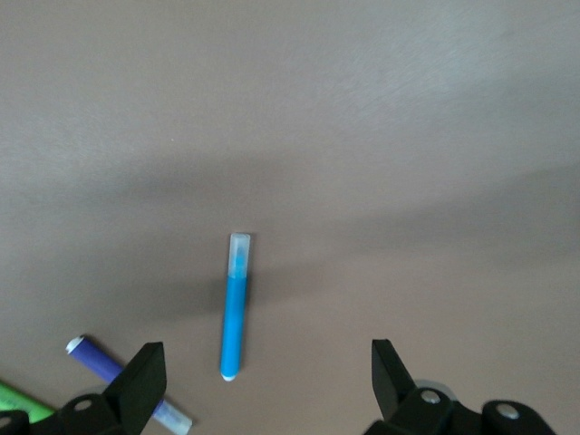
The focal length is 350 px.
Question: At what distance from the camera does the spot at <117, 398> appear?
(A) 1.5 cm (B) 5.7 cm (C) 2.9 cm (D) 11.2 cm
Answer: D

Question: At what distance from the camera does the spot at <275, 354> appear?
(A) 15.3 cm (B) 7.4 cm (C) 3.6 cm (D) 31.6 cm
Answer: D

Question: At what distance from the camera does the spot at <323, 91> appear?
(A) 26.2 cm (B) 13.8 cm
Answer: A

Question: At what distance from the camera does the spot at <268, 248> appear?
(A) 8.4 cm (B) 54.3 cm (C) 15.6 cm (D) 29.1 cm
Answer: D

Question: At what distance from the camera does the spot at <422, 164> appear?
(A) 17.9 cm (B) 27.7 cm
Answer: B

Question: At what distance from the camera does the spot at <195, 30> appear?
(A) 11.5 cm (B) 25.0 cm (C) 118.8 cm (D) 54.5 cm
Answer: B

